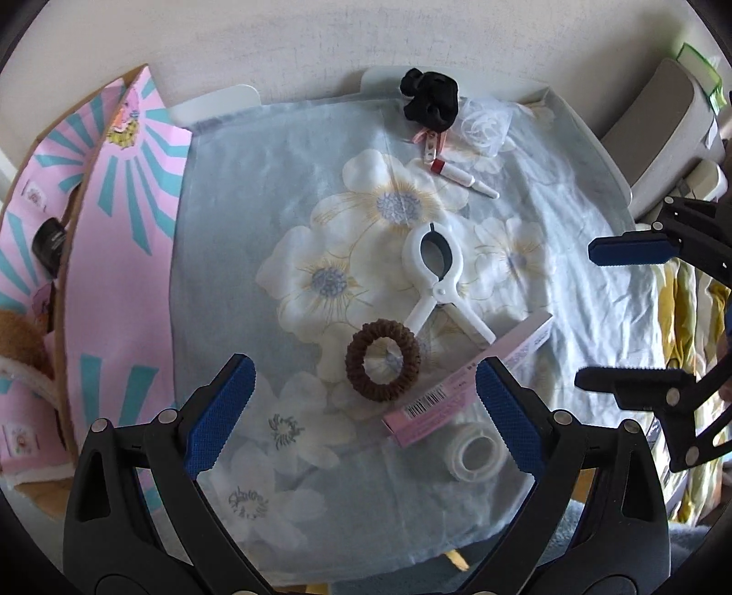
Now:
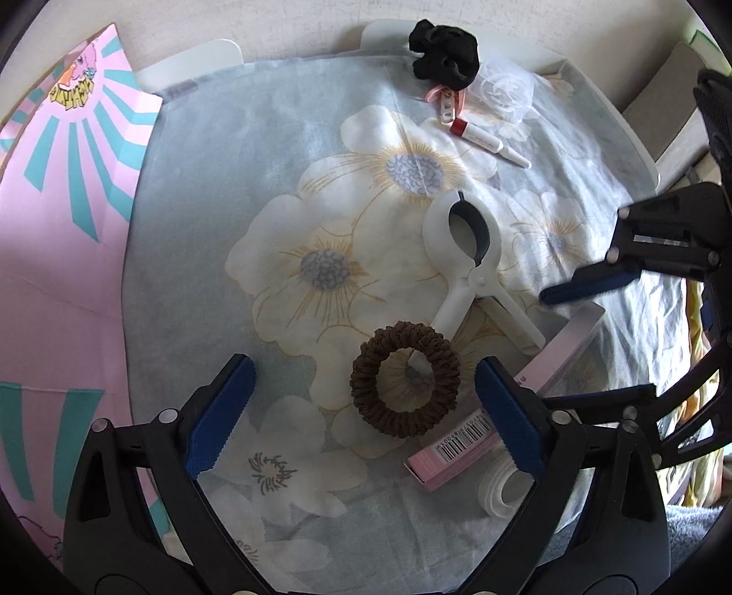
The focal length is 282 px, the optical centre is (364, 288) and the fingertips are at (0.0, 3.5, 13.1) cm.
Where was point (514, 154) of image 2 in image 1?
[483, 186]
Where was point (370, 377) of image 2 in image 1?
[359, 357]
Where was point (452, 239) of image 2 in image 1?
[422, 261]
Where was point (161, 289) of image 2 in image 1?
[203, 293]
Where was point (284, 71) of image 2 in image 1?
[296, 114]
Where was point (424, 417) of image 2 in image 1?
[397, 387]
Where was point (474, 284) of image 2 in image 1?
[437, 294]
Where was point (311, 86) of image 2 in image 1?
[319, 130]
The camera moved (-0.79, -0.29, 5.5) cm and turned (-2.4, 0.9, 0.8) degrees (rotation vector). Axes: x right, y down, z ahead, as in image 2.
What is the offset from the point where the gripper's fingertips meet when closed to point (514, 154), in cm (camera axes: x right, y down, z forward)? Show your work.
Same point in image 1: (483, 186)
Lens distortion: too large to triangulate
Estimated depth ≈ 17.2 cm
Right of the camera ≈ 11.2 cm
Down from the camera ≈ -10.1 cm
From the fingertips = (right, down, depth) - fingertips = (11.2, -10.1, 17.2) - (0.0, 3.5, 13.1) = (11.2, -13.6, 4.1) cm
Would closing now pinch that exact spot? no
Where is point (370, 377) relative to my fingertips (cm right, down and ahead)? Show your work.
Same point in image 1: (359, 357)
Lens distortion: small
Without the rotation = (359, 357) rotated by (2.4, -0.9, -0.8) degrees = (356, 345)
Disparity in y = 345 - 377 = -32 px
Pixels from centre = 345 - 288 = 57 px
Depth = (focal length × move down - pixels from centre × move ahead) / disparity = (282 × (-0.29) - 57 × 5.5) / (-32) = (-81.78 - 313.5) / (-32) = -395.28 / (-32) = 12.4 cm
Right of the camera = (x - centre x) × depth / focal length = (370 - 364) × 12.4 / 282 = 0.3 cm
Down from the camera = (y - centre y) × depth / focal length = (377 - 288) × 12.4 / 282 = 3.9 cm
From the fingertips = (right, down, depth) - fingertips = (0.3, 3.9, 12.4) - (0.0, 3.5, 13.1) = (0.3, 0.4, -0.7) cm
Would closing now pinch that exact spot? yes
